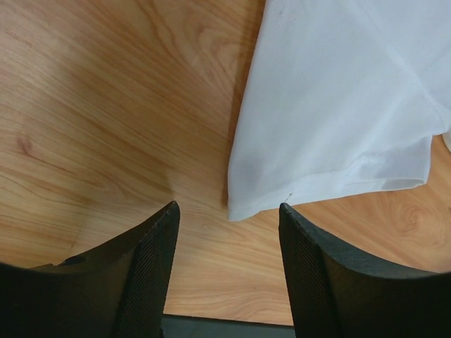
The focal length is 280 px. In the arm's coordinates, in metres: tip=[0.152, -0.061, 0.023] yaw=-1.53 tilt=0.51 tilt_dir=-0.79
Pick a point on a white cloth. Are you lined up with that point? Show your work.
White cloth: at (347, 102)
Going straight down, the gripper lands at: (217, 191)
Offset right in the picture ≈ 0.083 m
Offset up in the picture ≈ 0.046 m
Picture right, in the arm's axes = (cos(yaw), sin(yaw)) = (cos(-1.53), sin(-1.53)) = (0.041, -0.999)
Picture up, in the arm's axes = (-sin(yaw), cos(yaw)) = (0.999, 0.041)
Move = offset right × picture right + offset up × picture up = 0.083 × (0.041, -0.999) + 0.046 × (0.999, 0.041) = (0.049, -0.081) m
Goal = tip + move = (0.152, -0.061) + (0.049, -0.081) = (0.201, -0.142) m
Length of the move = √(0.049² + (-0.081)²) = 0.095 m
Lined up (within 0.02 m)? 0.095 ≥ 0.02, so no
